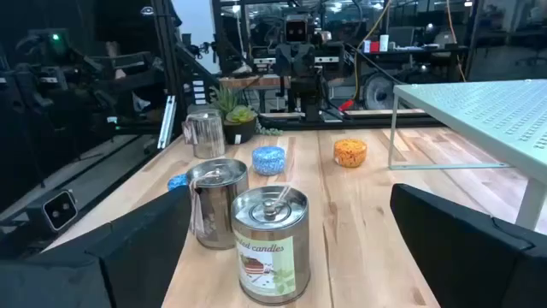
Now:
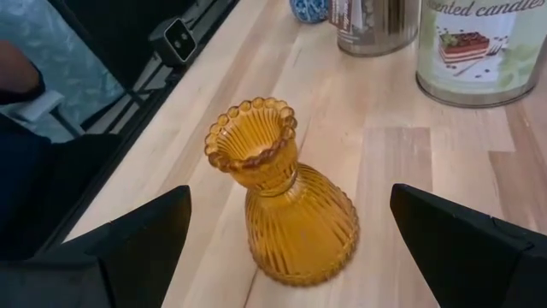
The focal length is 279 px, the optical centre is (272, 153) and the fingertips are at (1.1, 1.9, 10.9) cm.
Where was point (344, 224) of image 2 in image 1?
out of view
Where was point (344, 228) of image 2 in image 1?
out of view
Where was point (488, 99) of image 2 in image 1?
[274, 300]
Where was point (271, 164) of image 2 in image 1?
out of view
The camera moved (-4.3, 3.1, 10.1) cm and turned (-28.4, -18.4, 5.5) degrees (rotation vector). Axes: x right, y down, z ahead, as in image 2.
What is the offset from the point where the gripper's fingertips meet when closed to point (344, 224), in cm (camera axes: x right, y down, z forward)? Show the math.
Match in image 1: out of view, so can't triangulate
Depth: about 14.7 cm
Right of the camera = (x - centre x) * depth / focal length = (344 - 272) * 14.7 / 279 = 3.8 cm
Down from the camera = (y - centre y) * depth / focal length = (224 - 153) * 14.7 / 279 = 3.7 cm
Offset = (right, down, depth) - fingertips = (3.8, 3.7, 14.7) - (1.1, 1.9, 10.9) = (2.7, 1.8, 3.8) cm
Between the fingers? no
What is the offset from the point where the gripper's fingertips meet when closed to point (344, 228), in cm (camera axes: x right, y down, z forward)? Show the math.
Match in image 1: out of view, so can't triangulate
Depth: about 14.7 cm
Right of the camera = (x - centre x) * depth / focal length = (344 - 272) * 14.7 / 279 = 3.8 cm
Down from the camera = (y - centre y) * depth / focal length = (228 - 153) * 14.7 / 279 = 4.0 cm
Offset = (right, down, depth) - fingertips = (3.8, 4.0, 14.7) - (1.1, 1.9, 10.9) = (2.7, 2.1, 3.8) cm
Between the fingers? no
